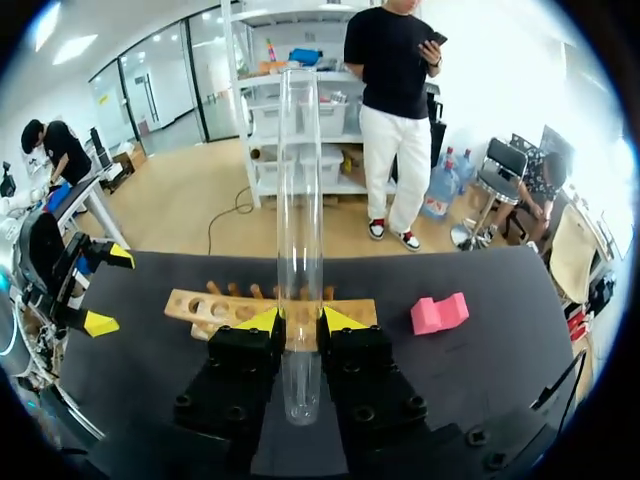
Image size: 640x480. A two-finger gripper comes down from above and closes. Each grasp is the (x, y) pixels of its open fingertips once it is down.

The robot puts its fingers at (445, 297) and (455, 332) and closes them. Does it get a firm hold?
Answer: Yes

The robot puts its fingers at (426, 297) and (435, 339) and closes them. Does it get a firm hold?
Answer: Yes

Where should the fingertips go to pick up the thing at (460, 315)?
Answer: [[435, 342], [439, 293]]

